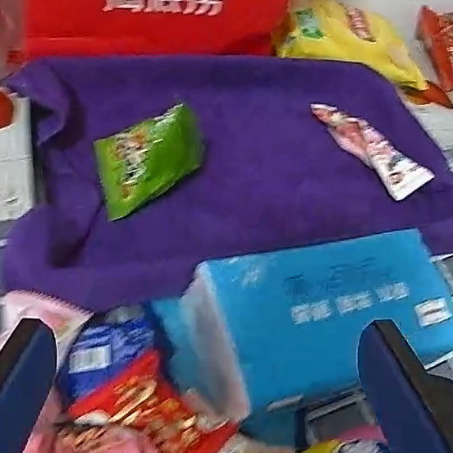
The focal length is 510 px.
If the green packet seen at (148,161) were packed so it is in the same image column as the pink bar seen at (370,151), would that mean pushing it right?
a. no b. yes
b

Seen from the camera, which direction should I sweep my arm to get from the green packet seen at (148,161) over to the pink bar seen at (370,151): right or left?
a. left b. right
b

